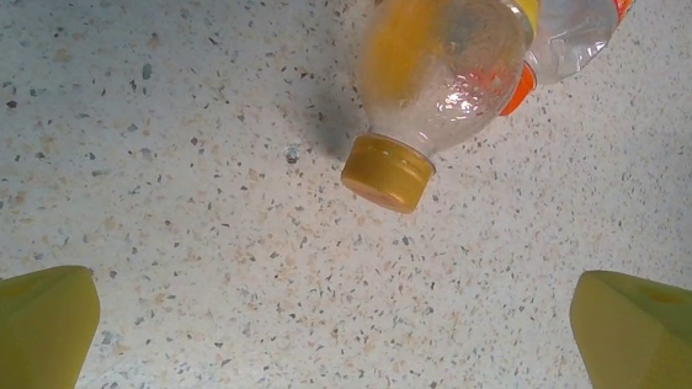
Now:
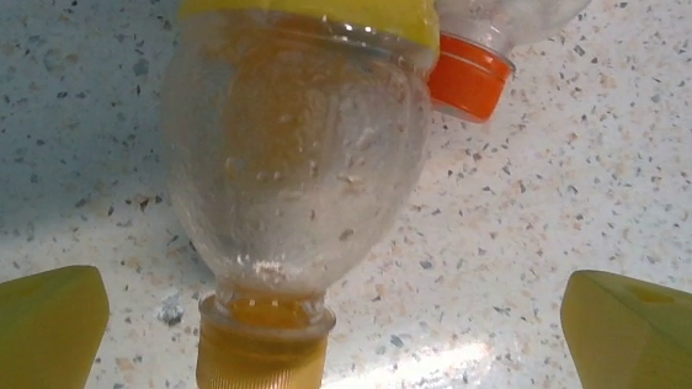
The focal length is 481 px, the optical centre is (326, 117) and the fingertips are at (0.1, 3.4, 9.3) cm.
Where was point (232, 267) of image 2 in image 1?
[388, 111]
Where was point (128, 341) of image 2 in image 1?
[261, 160]
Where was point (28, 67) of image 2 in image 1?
out of view
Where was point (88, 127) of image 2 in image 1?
[291, 9]
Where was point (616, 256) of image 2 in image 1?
[528, 246]
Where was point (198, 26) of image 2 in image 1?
out of view
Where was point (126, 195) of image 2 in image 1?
[296, 63]
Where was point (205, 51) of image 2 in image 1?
out of view
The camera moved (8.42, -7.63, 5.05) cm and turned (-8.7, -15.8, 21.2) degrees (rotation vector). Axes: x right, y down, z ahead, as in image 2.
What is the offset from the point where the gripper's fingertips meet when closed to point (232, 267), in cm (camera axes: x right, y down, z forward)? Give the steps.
In image 1: (388, 111)
Lens distortion: small
Without the rotation = (388, 111) rotated by (8.7, 15.8, -21.2) degrees = (510, -15)
Disparity in y = -15 - 267 = -282 px
Pixels from centre = -15 - 117 = -132 px
Depth = (focal length × move down - pixels from centre × move ahead) / disparity = (481 × (-7.63) - (-132) × 5.05) / (-282) = (-3670.03 - (-666.6)) / (-282) = -3003.43 / (-282) = 10.7 cm
Right of the camera = (x - centre x) × depth / focal length = (232 - 326) × 10.7 / 481 = -2.1 cm
Down from the camera = (y - centre y) × depth / focal length = (267 - 117) × 10.7 / 481 = 3.3 cm
From the fingertips = (right, down, depth) - fingertips = (-2.1, 3.3, 10.7) - (0.1, 3.4, 9.3) = (-2.2, -0.1, 1.4) cm
Between the fingers? maybe
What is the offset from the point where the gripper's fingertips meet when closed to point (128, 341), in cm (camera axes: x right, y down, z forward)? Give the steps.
In image 1: (261, 160)
Lens distortion: small
Without the rotation = (261, 160) rotated by (8.7, 15.8, -21.2) degrees = (398, 84)
Disparity in x = 398 - 128 = 270 px
Pixels from centre = 398 - 326 = 72 px
Depth = (focal length × move right - pixels from centre × move ahead) / disparity = (481 × 8.42 - 72 × 5.05) / 270 = (4050.02 - 363.6) / 270 = 3686.42 / 270 = 13.7 cm
Right of the camera = (x - centre x) × depth / focal length = (128 - 326) × 13.7 / 481 = -5.6 cm
Down from the camera = (y - centre y) × depth / focal length = (341 - 117) × 13.7 / 481 = 6.4 cm
From the fingertips = (right, down, depth) - fingertips = (-5.6, 6.4, 13.7) - (0.1, 3.4, 9.3) = (-5.7, 3.0, 4.4) cm
Between the fingers? no
